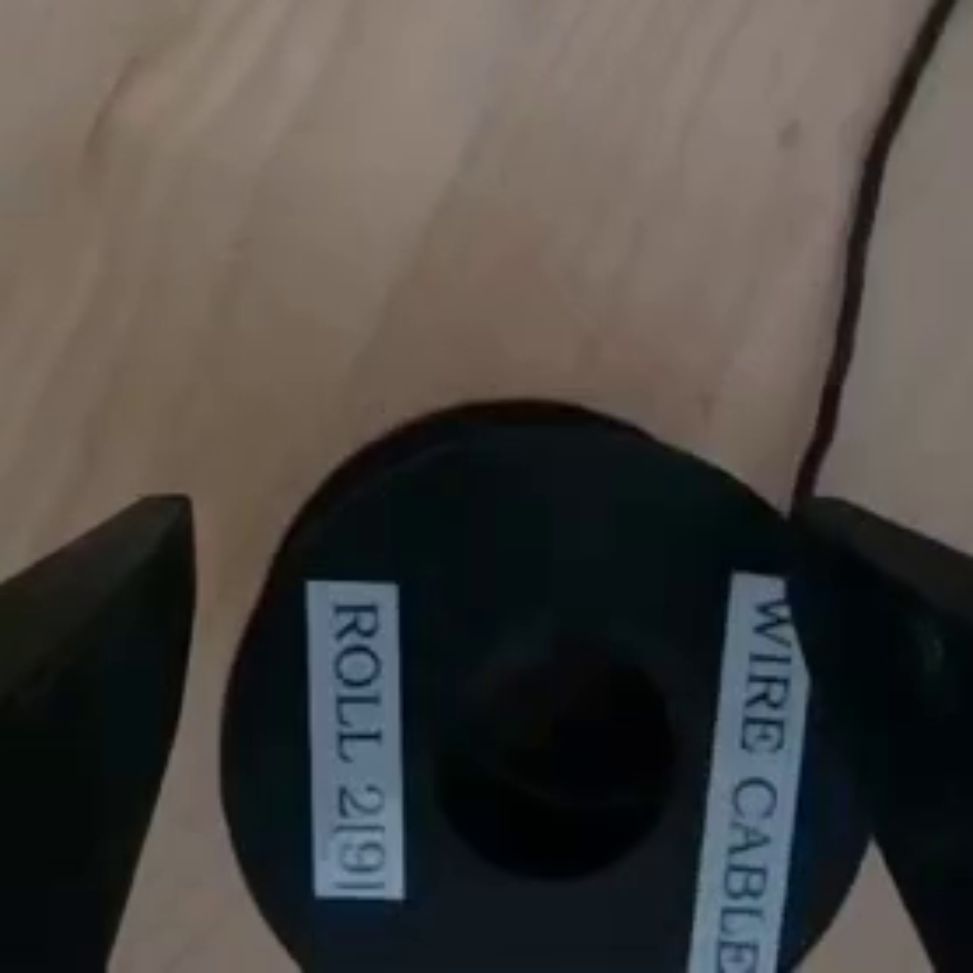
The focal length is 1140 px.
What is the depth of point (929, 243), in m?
0.147
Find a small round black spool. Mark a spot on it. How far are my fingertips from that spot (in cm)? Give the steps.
Where the fingertips would meet: at (498, 552), depth ~ 11.0 cm
Small round black spool: at (561, 537), depth ~ 11.8 cm
Forward = object depth - fingertip depth = 11.8 - 11.0 = 0.8 cm
Right of the fingertips ~ 0.7 cm
Down from the fingertips ~ 0.0 cm
Distance = sqrt(forward**2 + right**2 + down**2) = sqrt(0.8**2 + 0.7**2 + 0.0**2) = 1.1 cm
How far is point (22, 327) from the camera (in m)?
0.146
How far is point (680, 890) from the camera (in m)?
0.124
